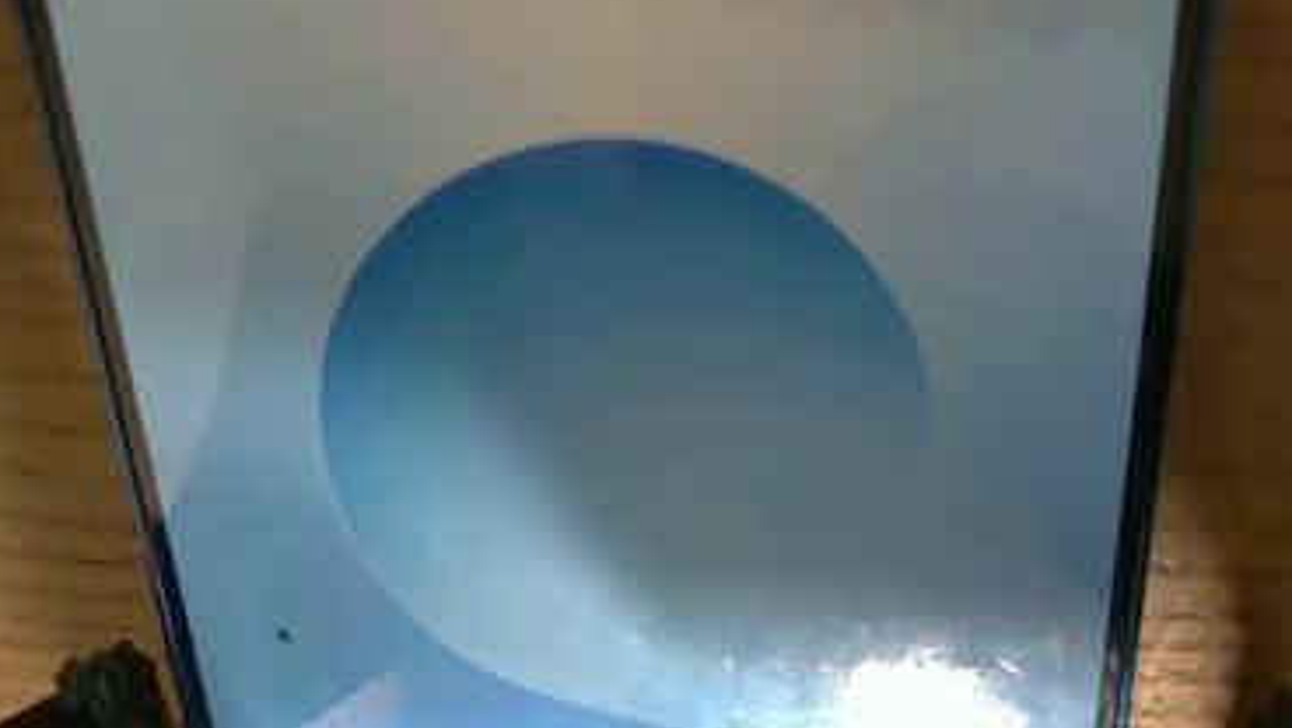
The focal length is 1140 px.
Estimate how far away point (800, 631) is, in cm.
8.6
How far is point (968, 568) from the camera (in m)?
0.083
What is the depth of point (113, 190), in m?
0.076
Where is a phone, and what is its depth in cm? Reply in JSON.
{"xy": [617, 50], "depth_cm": 7.1}
